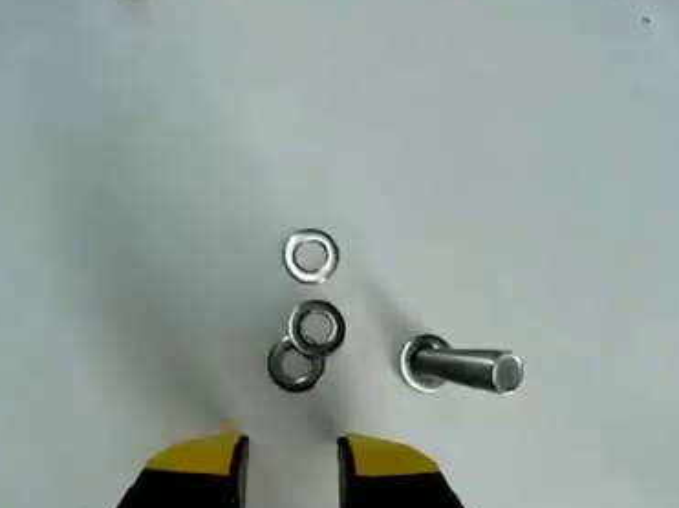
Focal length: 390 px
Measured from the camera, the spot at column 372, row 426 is 123 mm away.
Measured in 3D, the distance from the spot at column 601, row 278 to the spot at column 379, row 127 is 120 mm.
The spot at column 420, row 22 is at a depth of 166 mm.
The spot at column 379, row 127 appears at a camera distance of 148 mm.
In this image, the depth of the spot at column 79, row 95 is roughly 137 mm.
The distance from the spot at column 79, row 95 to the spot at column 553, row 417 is 249 mm.
